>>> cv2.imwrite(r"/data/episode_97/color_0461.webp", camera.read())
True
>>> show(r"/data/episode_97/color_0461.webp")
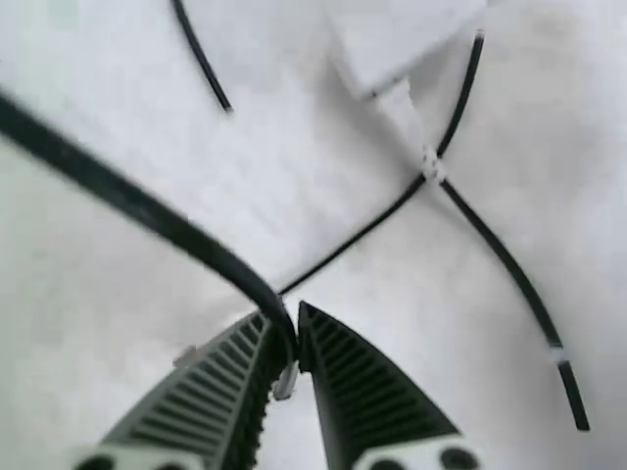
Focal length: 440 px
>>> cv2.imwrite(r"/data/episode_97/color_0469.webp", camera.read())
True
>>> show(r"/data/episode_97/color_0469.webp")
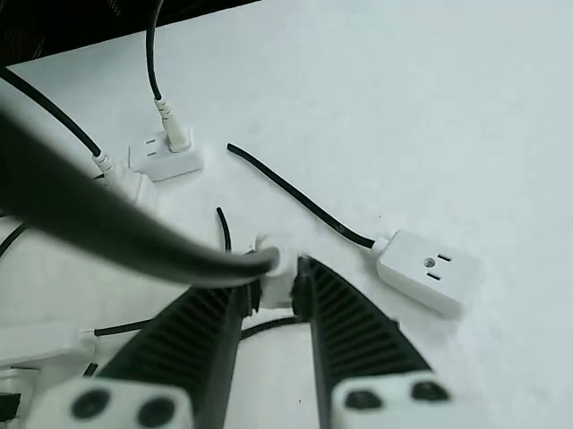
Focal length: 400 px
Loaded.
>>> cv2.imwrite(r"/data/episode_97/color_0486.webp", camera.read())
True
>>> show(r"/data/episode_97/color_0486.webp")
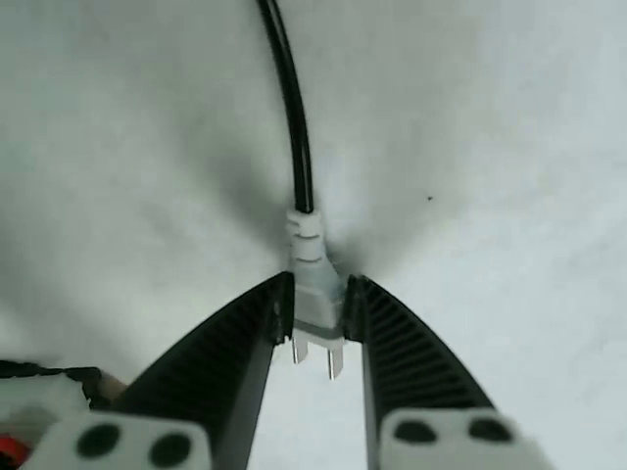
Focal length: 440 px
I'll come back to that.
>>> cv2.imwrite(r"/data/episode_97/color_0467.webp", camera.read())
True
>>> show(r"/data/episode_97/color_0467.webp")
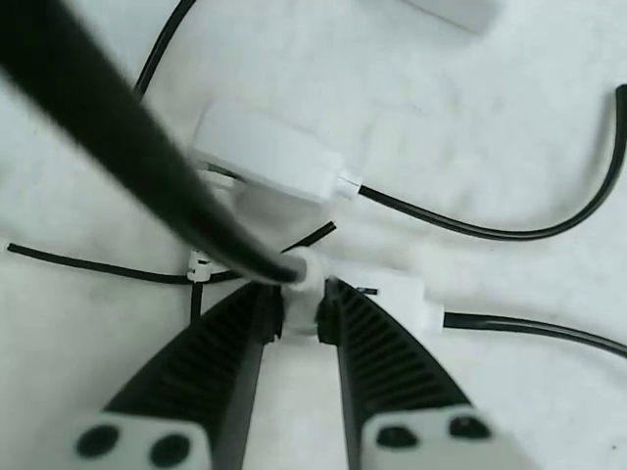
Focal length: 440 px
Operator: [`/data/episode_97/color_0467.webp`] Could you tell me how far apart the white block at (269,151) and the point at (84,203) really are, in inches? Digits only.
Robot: 3.3
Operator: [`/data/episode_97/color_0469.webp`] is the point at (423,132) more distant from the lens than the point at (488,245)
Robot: Yes.
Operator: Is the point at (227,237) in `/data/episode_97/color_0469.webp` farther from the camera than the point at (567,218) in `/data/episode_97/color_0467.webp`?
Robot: Yes.
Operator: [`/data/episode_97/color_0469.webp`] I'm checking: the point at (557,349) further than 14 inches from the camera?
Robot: No.
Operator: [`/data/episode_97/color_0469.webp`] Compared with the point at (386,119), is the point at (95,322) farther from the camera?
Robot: No.
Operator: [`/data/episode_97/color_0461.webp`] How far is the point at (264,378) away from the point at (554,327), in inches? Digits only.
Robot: 5.6
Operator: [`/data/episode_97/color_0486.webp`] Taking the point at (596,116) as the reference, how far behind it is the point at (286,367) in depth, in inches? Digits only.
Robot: 3.1
